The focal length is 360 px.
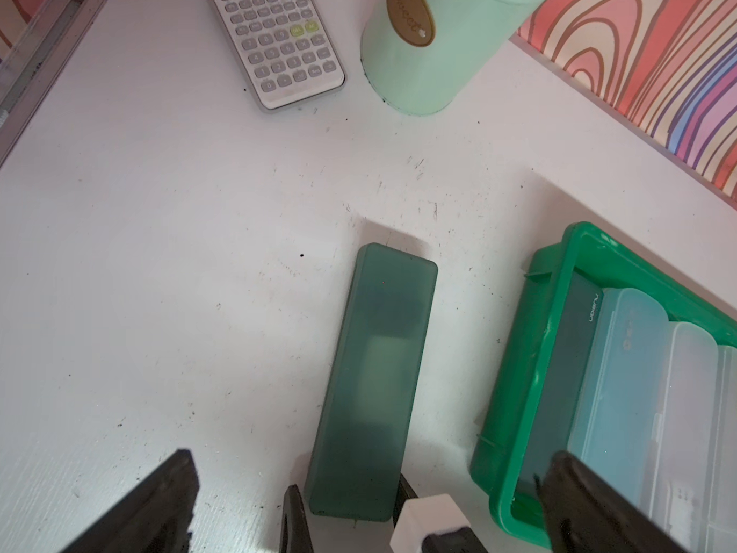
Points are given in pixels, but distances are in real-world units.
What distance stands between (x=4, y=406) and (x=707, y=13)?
2.133ft

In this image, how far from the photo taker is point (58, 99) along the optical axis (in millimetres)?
257

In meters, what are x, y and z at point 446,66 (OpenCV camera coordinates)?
(0.061, -0.154, 0.279)

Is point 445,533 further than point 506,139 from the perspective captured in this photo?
No

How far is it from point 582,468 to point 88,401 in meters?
0.294

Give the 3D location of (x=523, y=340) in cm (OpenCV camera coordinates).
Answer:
(14.2, 5.5, 33.2)

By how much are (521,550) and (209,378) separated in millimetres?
319

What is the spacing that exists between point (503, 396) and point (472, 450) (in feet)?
0.183

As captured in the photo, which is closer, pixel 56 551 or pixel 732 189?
pixel 56 551

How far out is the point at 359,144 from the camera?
32.5cm

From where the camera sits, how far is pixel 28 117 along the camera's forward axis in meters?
0.253

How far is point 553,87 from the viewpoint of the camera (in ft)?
1.319

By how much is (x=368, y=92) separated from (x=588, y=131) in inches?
10.49

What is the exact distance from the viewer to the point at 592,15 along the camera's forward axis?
373 mm

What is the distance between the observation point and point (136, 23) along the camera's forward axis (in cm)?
27.7

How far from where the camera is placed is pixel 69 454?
0.798 feet

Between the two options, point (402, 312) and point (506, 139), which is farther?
point (506, 139)

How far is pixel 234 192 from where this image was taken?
289mm

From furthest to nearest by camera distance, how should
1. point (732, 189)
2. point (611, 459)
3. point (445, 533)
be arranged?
point (732, 189), point (611, 459), point (445, 533)

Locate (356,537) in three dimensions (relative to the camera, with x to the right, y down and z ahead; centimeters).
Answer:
(-1.0, 19.8, 29.8)

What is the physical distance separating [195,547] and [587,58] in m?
0.584

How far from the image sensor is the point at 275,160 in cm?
30.1

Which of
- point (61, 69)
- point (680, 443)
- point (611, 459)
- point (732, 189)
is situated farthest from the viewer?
point (732, 189)
